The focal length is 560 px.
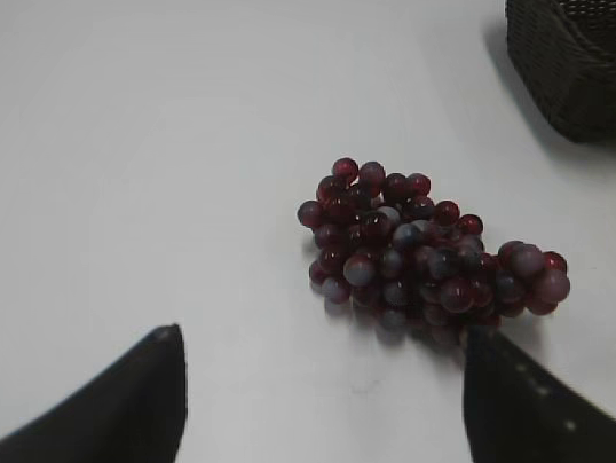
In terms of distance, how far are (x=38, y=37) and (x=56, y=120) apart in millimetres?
123

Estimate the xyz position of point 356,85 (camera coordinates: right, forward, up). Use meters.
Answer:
(0.044, 0.501, 0.131)

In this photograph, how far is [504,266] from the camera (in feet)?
1.07

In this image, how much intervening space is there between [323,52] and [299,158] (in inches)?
5.41

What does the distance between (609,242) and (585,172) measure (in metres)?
0.07

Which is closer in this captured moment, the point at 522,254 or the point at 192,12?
the point at 522,254

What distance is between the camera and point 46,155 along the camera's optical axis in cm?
45.2

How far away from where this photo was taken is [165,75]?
1.667 ft

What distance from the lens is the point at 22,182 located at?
0.44 m

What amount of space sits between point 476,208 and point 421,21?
0.768 feet

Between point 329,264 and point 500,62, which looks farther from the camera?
point 500,62

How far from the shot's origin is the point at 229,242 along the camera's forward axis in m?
0.40

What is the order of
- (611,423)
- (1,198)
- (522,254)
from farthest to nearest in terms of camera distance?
(1,198)
(522,254)
(611,423)

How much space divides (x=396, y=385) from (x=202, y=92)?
303mm

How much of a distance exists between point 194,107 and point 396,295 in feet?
0.84

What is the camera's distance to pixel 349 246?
0.35 m

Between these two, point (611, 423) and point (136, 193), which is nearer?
point (611, 423)

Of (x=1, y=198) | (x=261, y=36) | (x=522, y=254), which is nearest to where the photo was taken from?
(x=522, y=254)

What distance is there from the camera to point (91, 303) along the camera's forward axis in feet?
1.23

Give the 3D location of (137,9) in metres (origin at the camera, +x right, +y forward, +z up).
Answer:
(-0.171, 0.567, 0.223)

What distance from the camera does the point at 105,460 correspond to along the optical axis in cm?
8.1

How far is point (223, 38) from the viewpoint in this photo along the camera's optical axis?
0.54 m

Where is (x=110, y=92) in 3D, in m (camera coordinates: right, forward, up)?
(-0.173, 0.495, 0.122)
